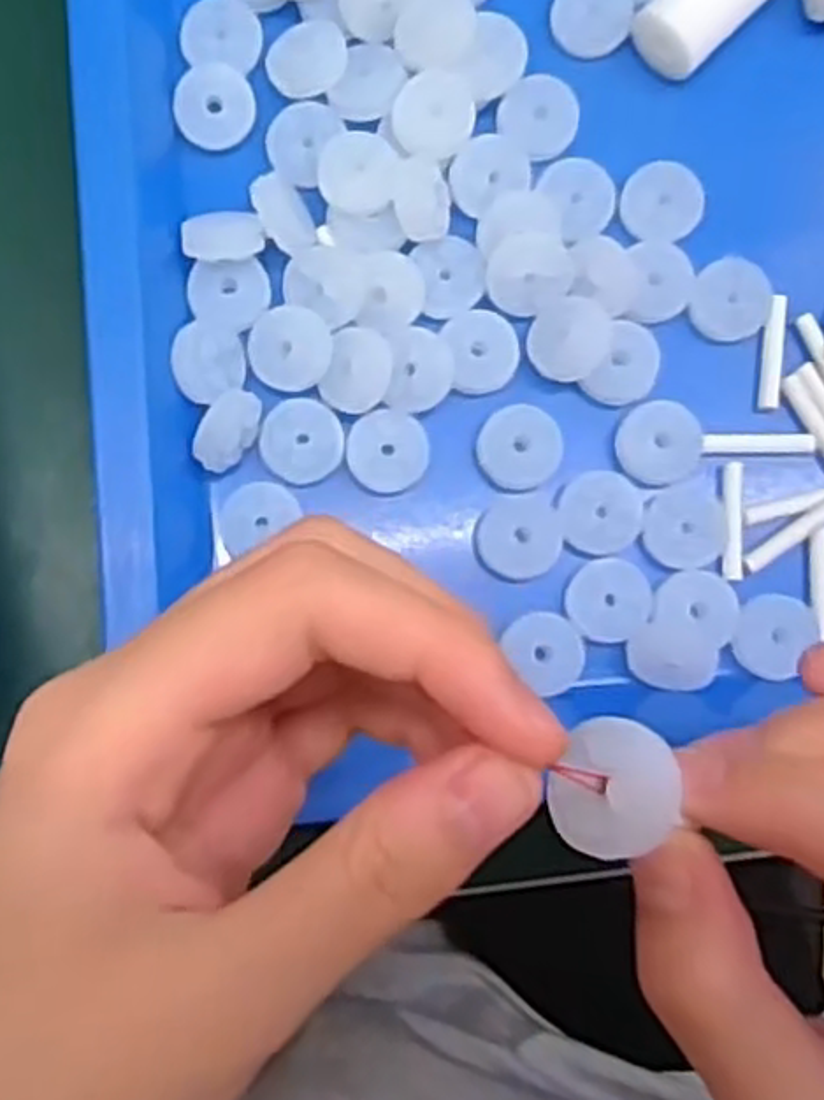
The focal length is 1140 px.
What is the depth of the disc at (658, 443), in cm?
28.7
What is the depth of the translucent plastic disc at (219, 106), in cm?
29.4
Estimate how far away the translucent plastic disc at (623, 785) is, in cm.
17.2
